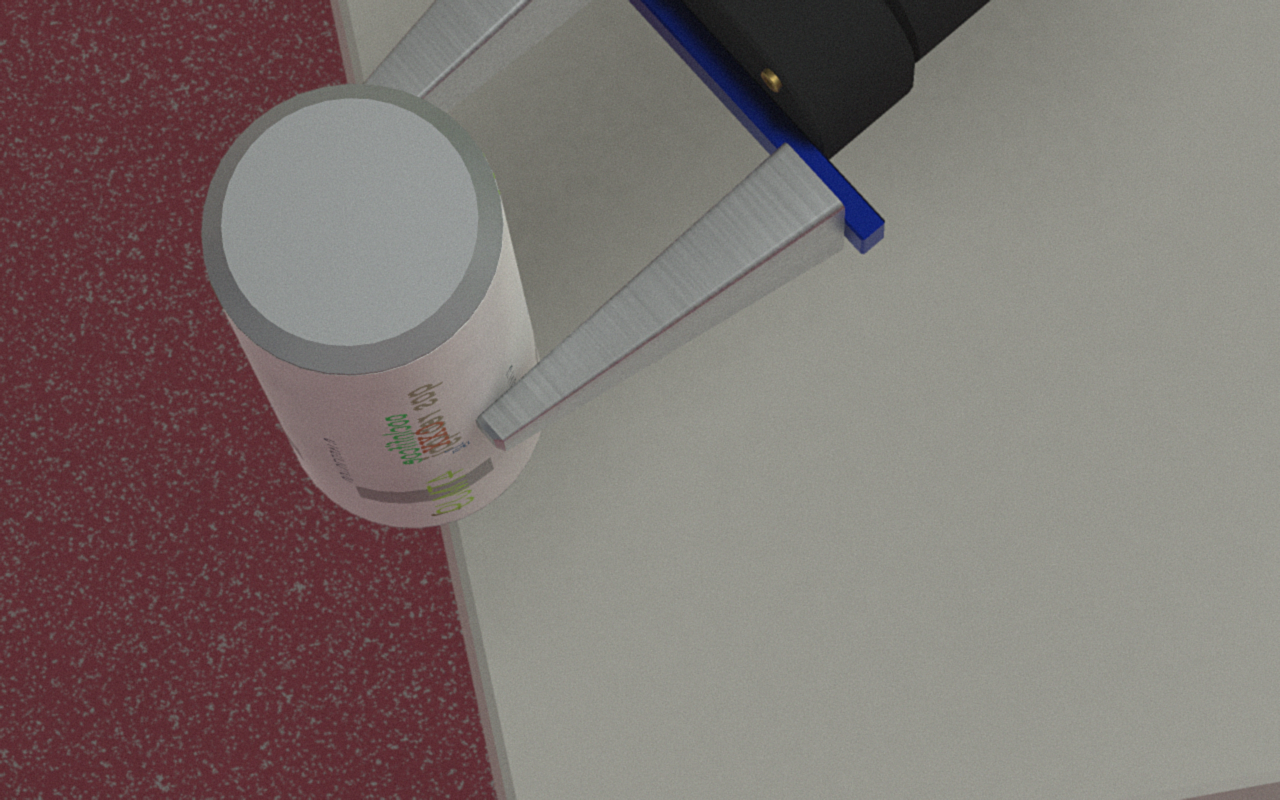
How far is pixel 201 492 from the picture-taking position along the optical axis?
1940mm

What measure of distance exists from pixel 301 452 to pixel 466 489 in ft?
0.111

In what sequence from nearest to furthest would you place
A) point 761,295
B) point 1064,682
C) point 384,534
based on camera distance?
point 761,295
point 1064,682
point 384,534

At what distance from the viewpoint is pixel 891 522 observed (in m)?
1.000

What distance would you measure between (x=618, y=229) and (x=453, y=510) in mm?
200

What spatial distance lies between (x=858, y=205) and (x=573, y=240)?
241 millimetres

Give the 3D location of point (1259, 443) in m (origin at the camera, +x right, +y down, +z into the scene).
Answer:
(0.146, 0.010, 1.013)

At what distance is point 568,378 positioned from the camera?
2.627ft

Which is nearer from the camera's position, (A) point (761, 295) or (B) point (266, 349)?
(B) point (266, 349)

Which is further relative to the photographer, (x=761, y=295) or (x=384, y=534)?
(x=384, y=534)

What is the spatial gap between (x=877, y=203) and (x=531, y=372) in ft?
0.862

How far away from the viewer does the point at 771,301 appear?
3.389ft

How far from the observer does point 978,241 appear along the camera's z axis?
3.423 feet

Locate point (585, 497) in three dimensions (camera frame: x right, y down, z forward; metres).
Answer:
(-0.013, 0.023, 1.002)

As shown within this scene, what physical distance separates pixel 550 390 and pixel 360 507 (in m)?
0.071

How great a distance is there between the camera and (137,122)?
205.2cm

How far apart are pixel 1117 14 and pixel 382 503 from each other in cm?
31.5

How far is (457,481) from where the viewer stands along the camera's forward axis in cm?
83.6

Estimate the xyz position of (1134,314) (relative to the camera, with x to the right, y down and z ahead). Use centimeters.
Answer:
(11.9, -2.1, 103.2)

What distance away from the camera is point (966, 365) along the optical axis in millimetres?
1024

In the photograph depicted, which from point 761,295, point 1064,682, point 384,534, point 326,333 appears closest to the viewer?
point 326,333

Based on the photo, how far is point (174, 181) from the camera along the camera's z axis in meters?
2.034
